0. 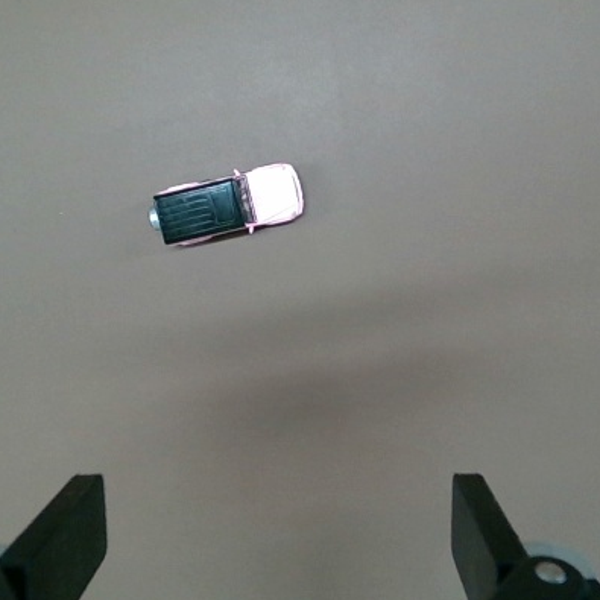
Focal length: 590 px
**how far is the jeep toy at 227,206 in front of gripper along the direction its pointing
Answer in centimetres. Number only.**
35.6

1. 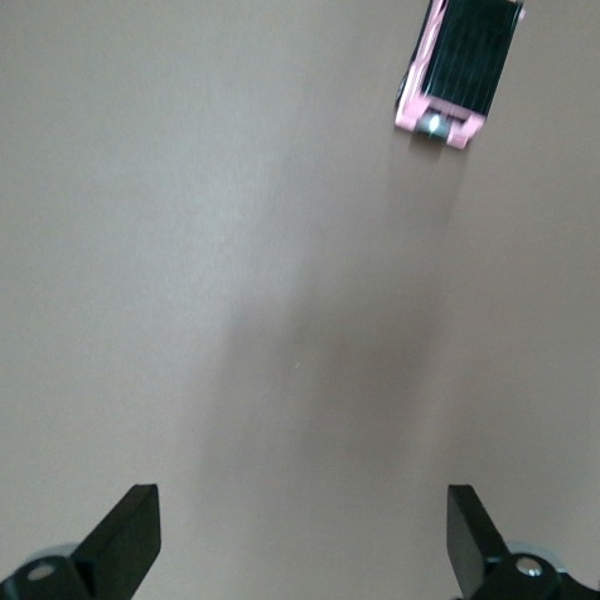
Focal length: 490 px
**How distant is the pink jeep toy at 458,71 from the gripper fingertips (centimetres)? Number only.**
21.2

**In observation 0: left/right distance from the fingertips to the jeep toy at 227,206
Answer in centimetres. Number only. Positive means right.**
-6.9

